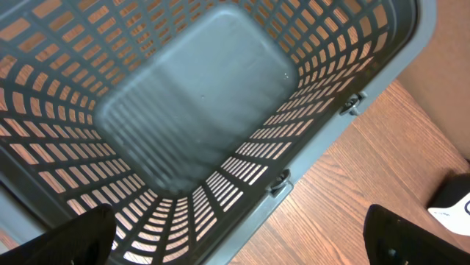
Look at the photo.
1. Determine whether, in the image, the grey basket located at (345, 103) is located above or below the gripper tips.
above
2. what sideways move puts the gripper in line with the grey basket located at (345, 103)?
right by 10.6 centimetres
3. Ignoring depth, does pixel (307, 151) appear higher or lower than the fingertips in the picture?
higher
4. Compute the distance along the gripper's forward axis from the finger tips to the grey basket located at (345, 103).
~14.7 centimetres
